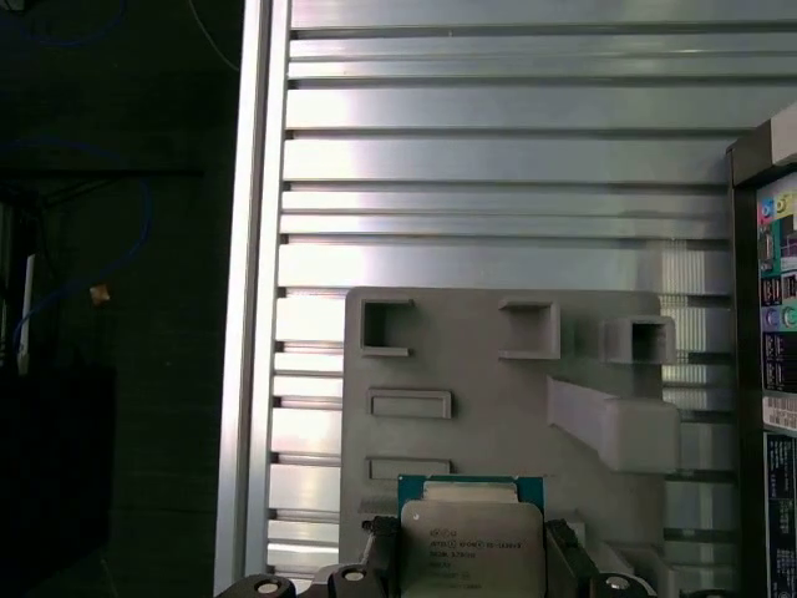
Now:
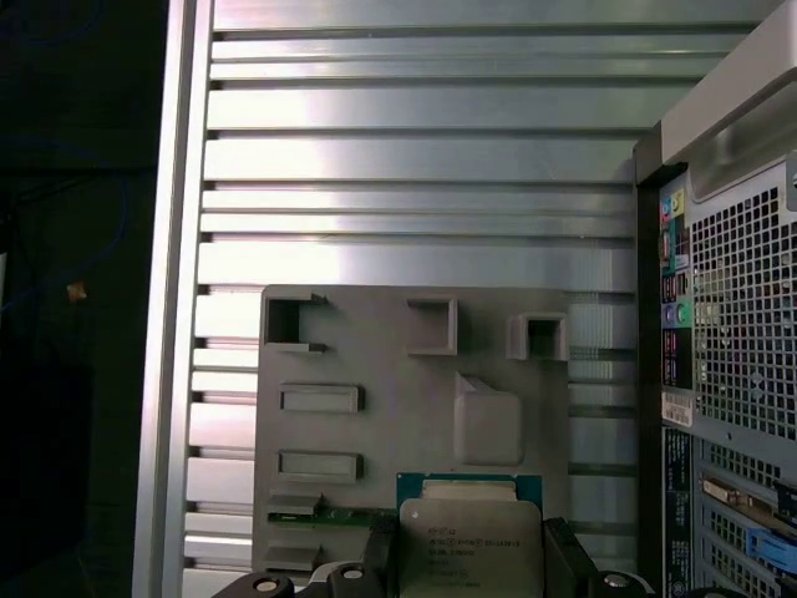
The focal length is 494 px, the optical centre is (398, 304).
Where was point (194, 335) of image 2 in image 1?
[275, 339]
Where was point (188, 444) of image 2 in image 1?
[270, 450]
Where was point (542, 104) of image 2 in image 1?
[630, 103]
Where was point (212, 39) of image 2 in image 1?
[289, 37]
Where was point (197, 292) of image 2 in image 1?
[277, 294]
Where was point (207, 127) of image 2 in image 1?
[285, 127]
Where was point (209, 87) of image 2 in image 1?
[287, 86]
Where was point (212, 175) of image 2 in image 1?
[291, 175]
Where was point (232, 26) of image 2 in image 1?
[309, 25]
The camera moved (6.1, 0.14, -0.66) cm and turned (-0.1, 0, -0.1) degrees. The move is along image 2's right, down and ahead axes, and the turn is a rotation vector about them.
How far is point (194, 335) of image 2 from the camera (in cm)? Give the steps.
Same point in image 1: (275, 339)
Lens distortion: small
With the camera's turn undone = (275, 339) rotated by (0.1, 0, 0.1) degrees = (275, 338)
Shift in x = 275 - 194 = 81 px
Pixels from centre = 275 - 398 = -123 px
Depth = (focal length · move right - pixels from centre · move ahead) / shift = (494 · 6.1 - (-123) · (-0.66)) / 81 = (3013.4 - 81.18) / 81 = 2932.22 / 81 = 36.2 cm
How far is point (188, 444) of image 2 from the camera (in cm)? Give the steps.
Same point in image 1: (270, 450)
Lens distortion: small
With the camera's turn undone = (270, 450) rotated by (0.1, 0, 0.1) degrees = (270, 449)
Shift in x = 270 - 188 = 82 px
Pixels from centre = 270 - 398 = -128 px
Depth = (focal length · move right - pixels from centre · move ahead) / shift = (494 · 6.1 - (-128) · (-0.66)) / 82 = (3013.4 - 84.48) / 82 = 2928.92 / 82 = 35.7 cm
